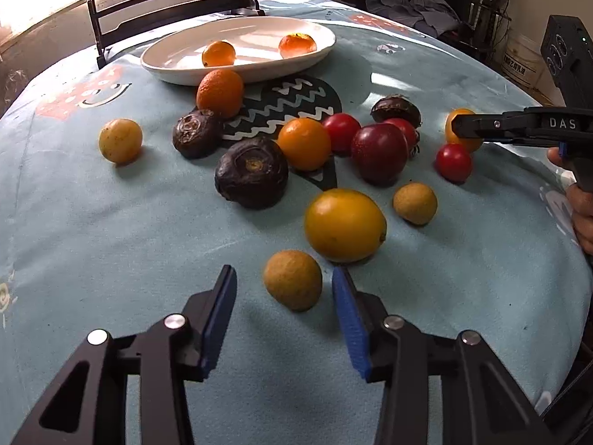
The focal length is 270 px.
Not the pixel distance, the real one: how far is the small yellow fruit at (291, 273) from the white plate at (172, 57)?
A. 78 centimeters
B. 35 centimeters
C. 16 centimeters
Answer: B
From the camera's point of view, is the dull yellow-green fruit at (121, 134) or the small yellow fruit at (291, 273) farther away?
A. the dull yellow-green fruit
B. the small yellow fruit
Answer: A
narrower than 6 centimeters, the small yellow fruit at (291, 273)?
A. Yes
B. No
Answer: A
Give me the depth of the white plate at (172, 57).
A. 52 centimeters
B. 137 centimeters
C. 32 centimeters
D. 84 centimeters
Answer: C
